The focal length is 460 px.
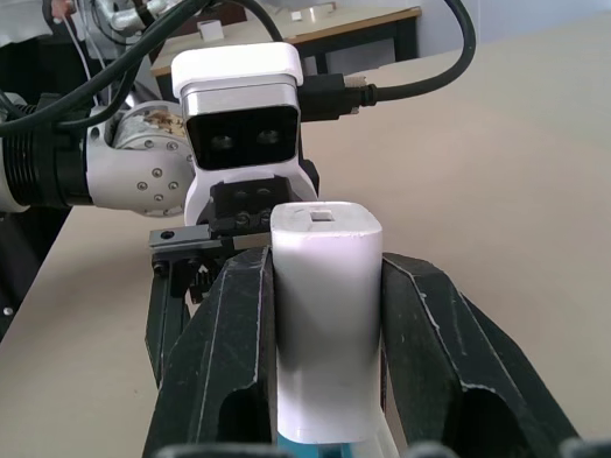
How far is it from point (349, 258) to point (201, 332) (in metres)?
0.03

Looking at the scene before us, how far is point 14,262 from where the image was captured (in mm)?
842

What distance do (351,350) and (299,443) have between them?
0.083ft

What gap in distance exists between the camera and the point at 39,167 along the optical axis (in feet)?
0.78

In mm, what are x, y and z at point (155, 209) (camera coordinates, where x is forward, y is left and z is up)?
(263, 86, 12)

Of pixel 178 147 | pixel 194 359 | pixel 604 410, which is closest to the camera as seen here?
pixel 194 359

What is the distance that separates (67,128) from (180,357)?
21.6 centimetres

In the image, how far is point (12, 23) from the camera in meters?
0.81

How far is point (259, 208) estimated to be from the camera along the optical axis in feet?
0.61

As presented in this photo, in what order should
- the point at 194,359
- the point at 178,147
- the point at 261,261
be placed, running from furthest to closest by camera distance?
the point at 178,147 > the point at 261,261 > the point at 194,359

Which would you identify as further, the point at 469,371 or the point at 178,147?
the point at 178,147

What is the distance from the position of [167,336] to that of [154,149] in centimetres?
12.6

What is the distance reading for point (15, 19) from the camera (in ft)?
2.67

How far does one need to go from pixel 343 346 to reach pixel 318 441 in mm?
24

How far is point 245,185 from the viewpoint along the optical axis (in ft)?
0.63

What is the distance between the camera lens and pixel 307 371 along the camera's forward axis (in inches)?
3.70

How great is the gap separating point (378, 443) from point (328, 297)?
3.5 cm

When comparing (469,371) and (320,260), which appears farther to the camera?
(320,260)

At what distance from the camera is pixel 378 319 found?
0.09m

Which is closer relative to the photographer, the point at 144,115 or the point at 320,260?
the point at 320,260

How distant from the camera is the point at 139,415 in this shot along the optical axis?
0.18 metres

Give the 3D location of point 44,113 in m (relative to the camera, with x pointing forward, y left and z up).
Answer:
(0.174, 0.101, 0.045)

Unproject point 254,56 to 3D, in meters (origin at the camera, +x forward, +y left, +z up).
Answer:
(0.158, 0.018, 0.060)
